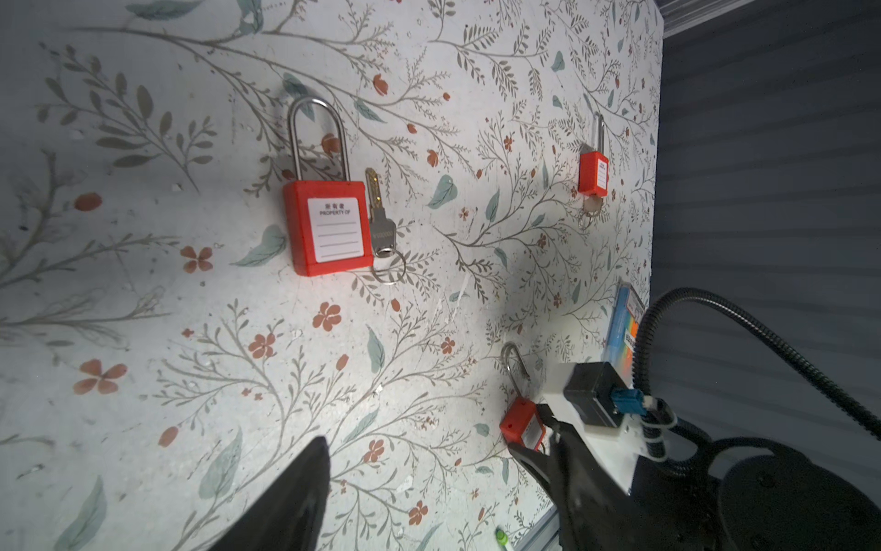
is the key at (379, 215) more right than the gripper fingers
no
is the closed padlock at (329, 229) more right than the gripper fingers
no
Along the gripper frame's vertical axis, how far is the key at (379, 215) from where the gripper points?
In gripper coordinates, the vertical correction needed to align with the key at (379, 215) is 3.1 centimeters up.
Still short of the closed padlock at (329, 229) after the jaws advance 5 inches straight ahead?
no
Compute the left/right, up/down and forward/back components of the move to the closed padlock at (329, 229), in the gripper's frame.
Go 5.6 centimeters left, 3.6 centimeters up and 9.5 centimeters forward.
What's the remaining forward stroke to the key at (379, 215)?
The key at (379, 215): 13.5 centimeters.
